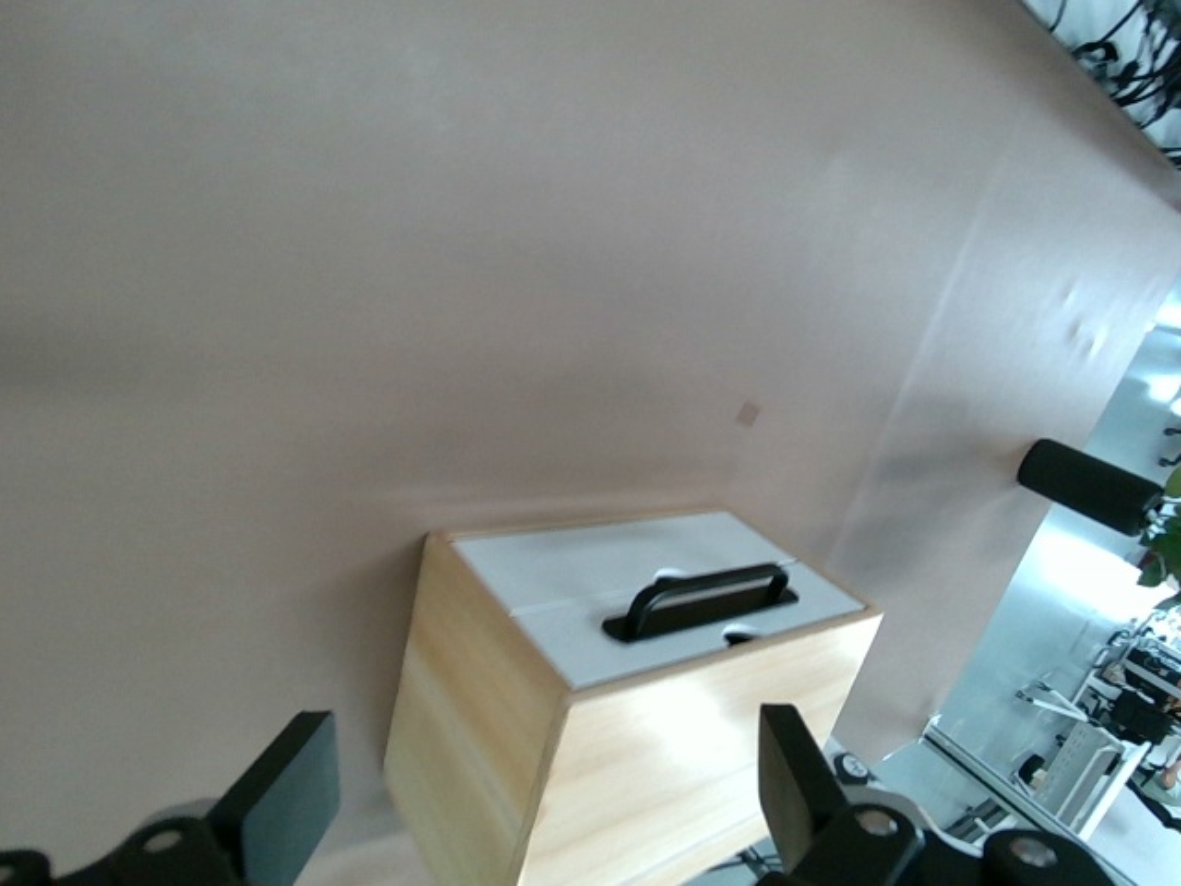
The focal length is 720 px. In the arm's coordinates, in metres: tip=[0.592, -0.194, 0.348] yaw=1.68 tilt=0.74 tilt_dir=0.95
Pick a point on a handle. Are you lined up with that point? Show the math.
Handle: pixel (661, 589)
Spot straight below the gripper: (234, 300)
Offset right in the image ≈ 0.204 m
Offset up in the image ≈ -0.221 m
Image right, in the arm's axes = (cos(yaw), sin(yaw)) = (cos(1.68), sin(1.68)) = (-0.109, 0.994)
Image up, in the arm's axes = (-sin(yaw), cos(yaw)) = (-0.994, -0.109)
Move = offset right × image right + offset up × image up = 0.204 × (-0.109, 0.994) + (-0.221) × (-0.994, -0.109) = (0.197, 0.227) m
Target = tip + move = (0.592, -0.194) + (0.197, 0.227) = (0.789, 0.033) m
Length of the move = √(0.197² + 0.227²) = 0.301 m
Lined up (within 0.02 m)? 0.301 ≥ 0.02, so no
